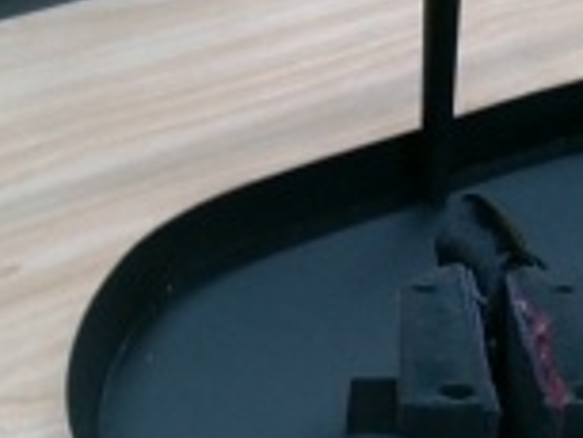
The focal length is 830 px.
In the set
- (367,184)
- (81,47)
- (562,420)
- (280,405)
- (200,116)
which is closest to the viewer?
(562,420)

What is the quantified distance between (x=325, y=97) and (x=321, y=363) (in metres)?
0.15

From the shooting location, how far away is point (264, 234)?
32.2 cm

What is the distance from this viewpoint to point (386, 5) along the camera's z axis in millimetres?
439

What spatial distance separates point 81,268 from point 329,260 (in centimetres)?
9.5

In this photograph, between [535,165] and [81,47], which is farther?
[81,47]

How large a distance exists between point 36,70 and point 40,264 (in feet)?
0.42

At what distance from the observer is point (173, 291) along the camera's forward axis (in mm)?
309

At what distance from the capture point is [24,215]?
0.35m

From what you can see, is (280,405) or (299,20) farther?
(299,20)

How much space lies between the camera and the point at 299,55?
0.41 m

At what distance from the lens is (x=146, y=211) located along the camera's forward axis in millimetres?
348

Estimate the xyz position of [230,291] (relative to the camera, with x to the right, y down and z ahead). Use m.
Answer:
(-0.021, 0.027, 0.310)

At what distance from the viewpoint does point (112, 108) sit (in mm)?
399

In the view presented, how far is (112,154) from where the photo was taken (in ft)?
1.23

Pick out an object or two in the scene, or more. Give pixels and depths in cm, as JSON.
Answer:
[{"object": "oval tray", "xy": [169, 291], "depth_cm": 30.8}]

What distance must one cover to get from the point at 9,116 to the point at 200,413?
0.631 feet

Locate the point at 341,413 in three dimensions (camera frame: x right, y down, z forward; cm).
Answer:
(1.7, 6.4, 26.8)
